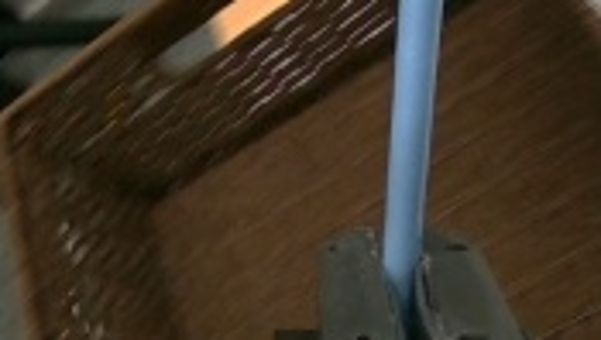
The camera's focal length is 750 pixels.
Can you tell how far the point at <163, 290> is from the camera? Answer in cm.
42.0 cm
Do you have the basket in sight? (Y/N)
Y
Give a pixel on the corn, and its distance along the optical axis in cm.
not in view
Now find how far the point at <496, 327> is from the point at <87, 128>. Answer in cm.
34.2 cm
